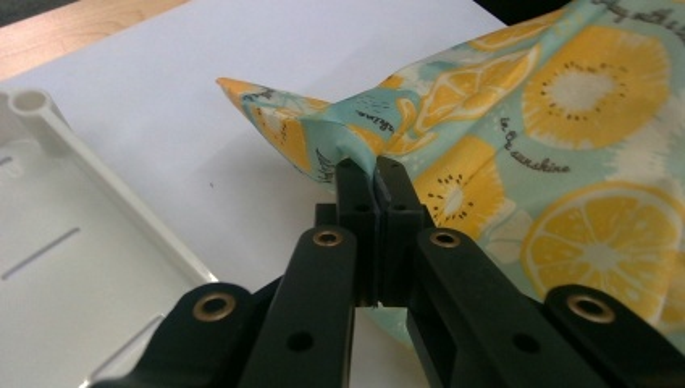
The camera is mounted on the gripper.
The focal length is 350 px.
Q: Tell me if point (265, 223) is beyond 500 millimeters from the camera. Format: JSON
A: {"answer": false}
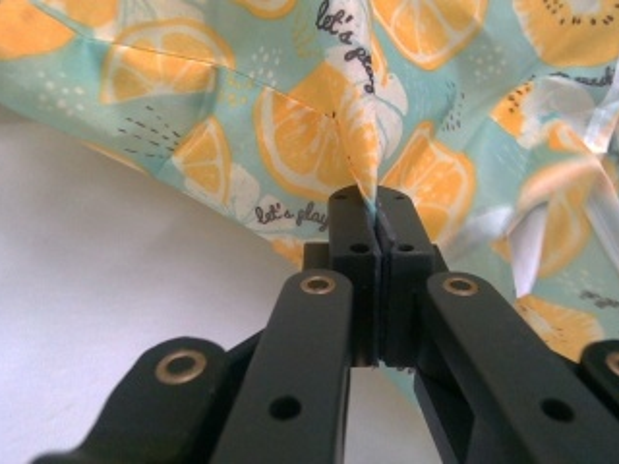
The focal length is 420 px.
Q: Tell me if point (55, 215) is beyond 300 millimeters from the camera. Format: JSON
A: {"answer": false}
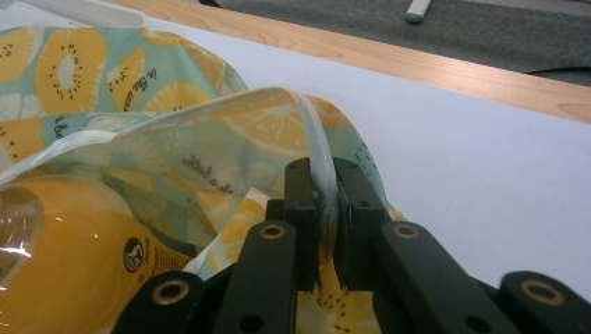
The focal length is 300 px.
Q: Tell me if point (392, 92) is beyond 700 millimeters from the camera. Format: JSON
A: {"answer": false}
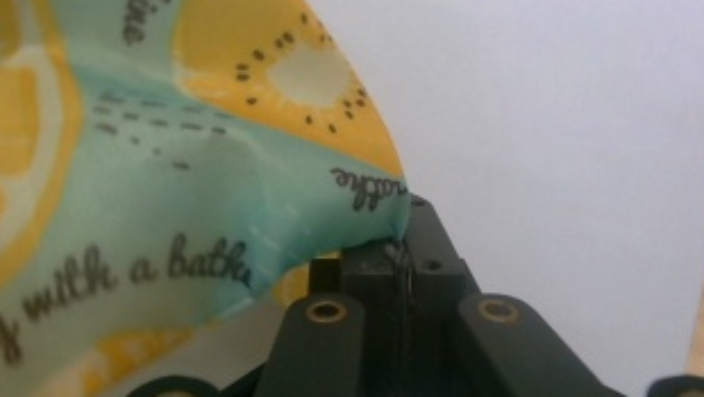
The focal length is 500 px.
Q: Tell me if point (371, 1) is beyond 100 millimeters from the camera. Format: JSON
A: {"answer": true}
